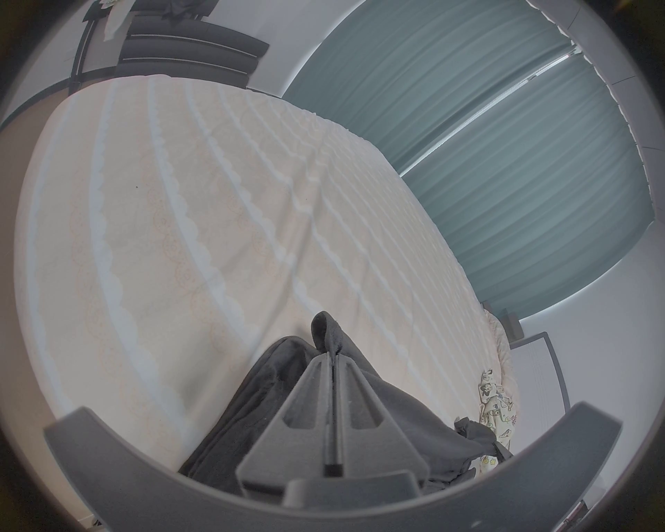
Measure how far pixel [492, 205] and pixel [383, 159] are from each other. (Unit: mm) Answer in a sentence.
My estimate is 970 millimeters.
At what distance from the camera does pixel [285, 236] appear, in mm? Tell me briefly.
Somewhere near 207 millimeters.
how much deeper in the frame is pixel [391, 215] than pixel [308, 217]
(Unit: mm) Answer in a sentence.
I'd say 264 millimeters.
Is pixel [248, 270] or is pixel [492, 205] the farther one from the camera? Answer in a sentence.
I think pixel [492, 205].
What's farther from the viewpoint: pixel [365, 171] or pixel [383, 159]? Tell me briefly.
Pixel [383, 159].
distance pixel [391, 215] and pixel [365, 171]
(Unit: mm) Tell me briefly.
Somewhere around 197 millimeters.
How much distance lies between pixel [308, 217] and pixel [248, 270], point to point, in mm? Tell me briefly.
About 123 millimeters.
